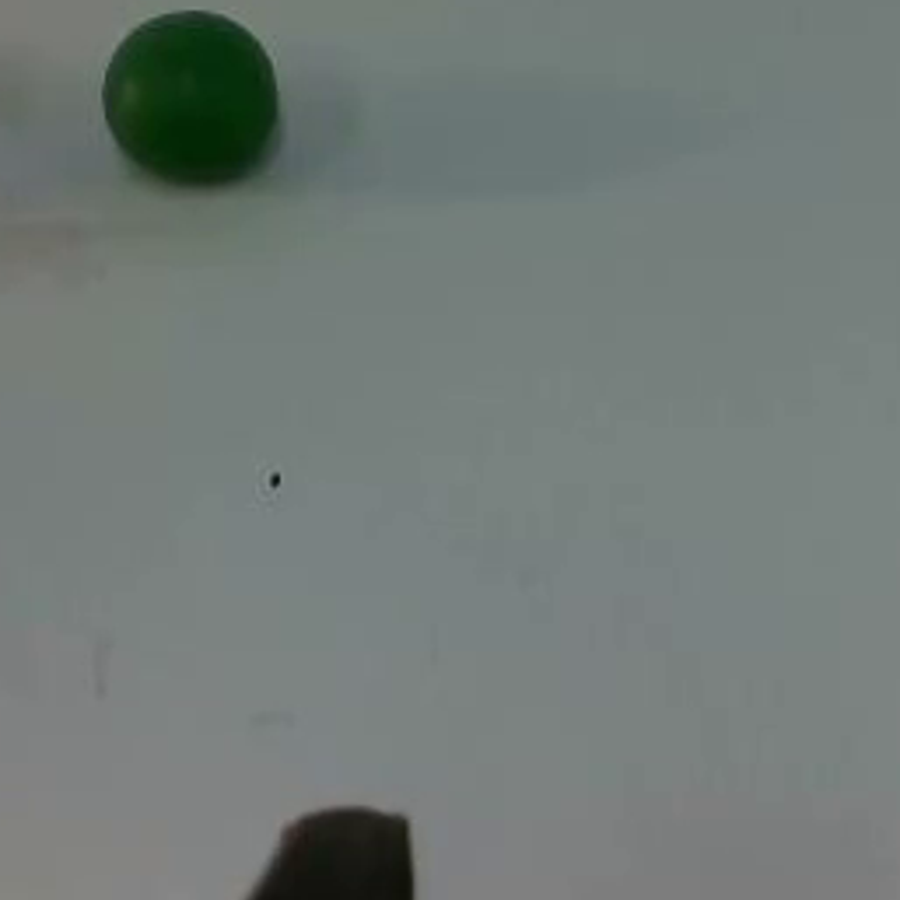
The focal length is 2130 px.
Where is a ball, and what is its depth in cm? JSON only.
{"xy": [190, 96], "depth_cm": 52.7}
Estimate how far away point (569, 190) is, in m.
0.55
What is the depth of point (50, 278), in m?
0.53
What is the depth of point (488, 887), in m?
0.42
